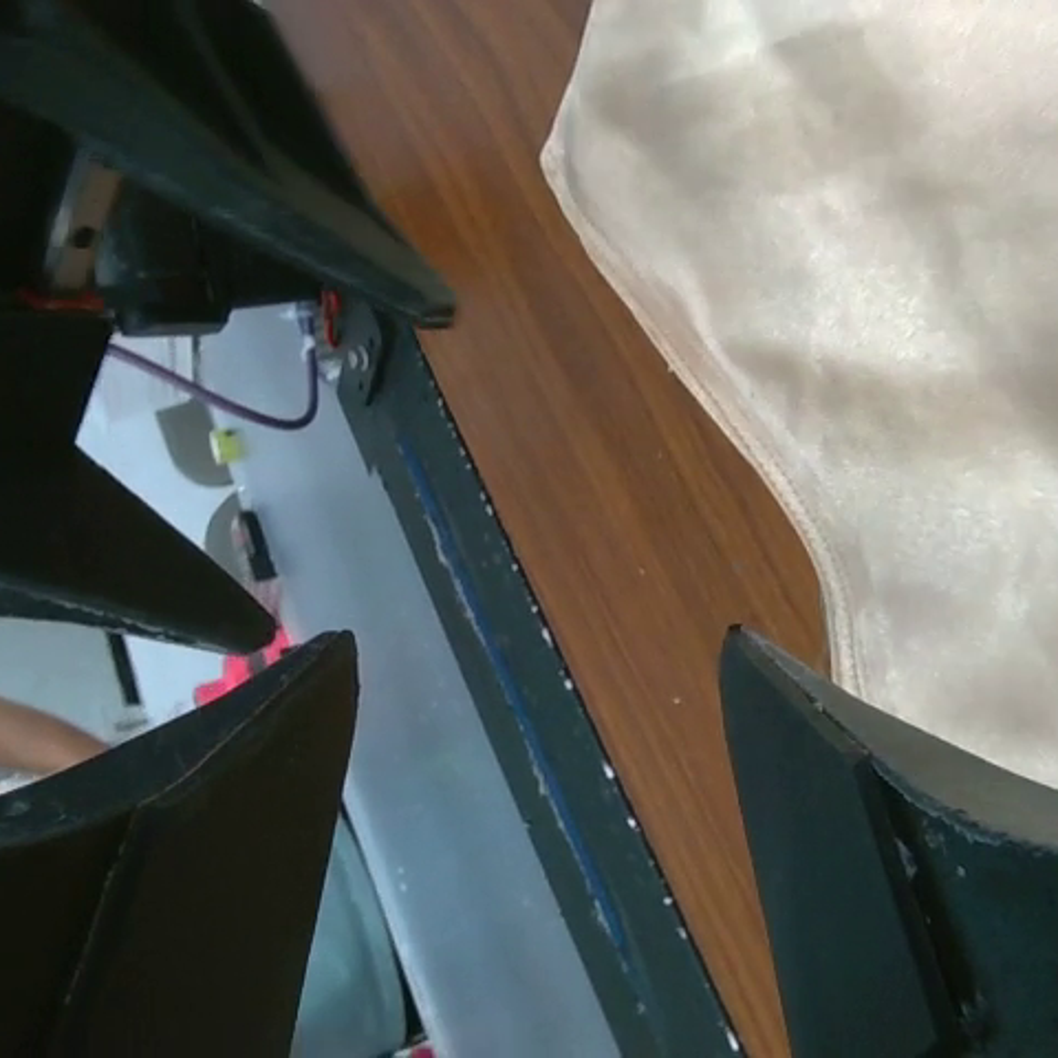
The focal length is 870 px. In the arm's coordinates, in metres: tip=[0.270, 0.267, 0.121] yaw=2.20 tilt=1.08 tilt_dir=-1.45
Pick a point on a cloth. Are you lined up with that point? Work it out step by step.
Cloth: at (915, 236)
Where the gripper would land if lowered straight down: (935, 519)
Offset right in the image ≈ -0.017 m
Offset up in the image ≈ 0.060 m
Image right, in the arm's axes = (cos(yaw), sin(yaw)) = (cos(2.20), sin(2.20)) = (-0.589, 0.808)
Image up, in the arm's axes = (-sin(yaw), cos(yaw)) = (-0.808, -0.589)
Move = offset right × image right + offset up × image up = -0.017 × (-0.589, 0.808) + 0.060 × (-0.808, -0.589) = (-0.038, -0.049) m
Goal = tip + move = (0.270, 0.267) + (-0.038, -0.049) = (0.232, 0.218) m
Length of the move = √((-0.038)² + (-0.049)²) = 0.062 m
Lined up (within 0.02 m)? 0.062 ≥ 0.02, so no
